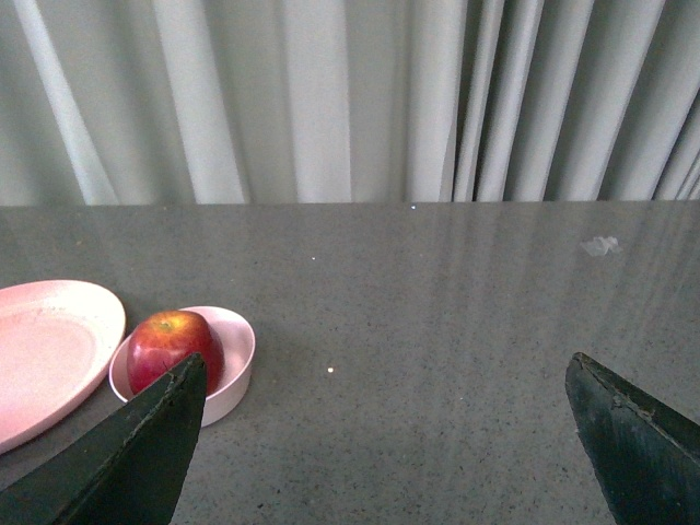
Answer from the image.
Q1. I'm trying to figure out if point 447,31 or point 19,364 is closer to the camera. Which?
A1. point 19,364

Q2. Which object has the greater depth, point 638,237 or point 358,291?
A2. point 638,237

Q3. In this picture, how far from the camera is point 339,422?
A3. 36.3 centimetres

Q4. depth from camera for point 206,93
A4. 63.6 centimetres

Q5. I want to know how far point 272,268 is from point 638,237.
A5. 52.5 centimetres

